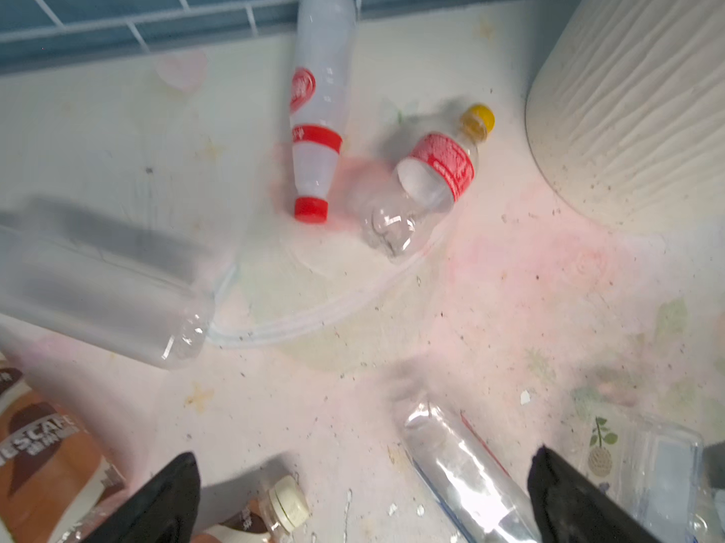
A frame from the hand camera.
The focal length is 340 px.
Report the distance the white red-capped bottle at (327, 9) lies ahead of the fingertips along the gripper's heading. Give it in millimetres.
About 323 millimetres, forward only.

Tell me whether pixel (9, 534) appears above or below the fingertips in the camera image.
Pixel (9, 534) appears below the fingertips in the camera image.

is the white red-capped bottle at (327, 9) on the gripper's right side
No

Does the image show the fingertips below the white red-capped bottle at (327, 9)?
Yes.

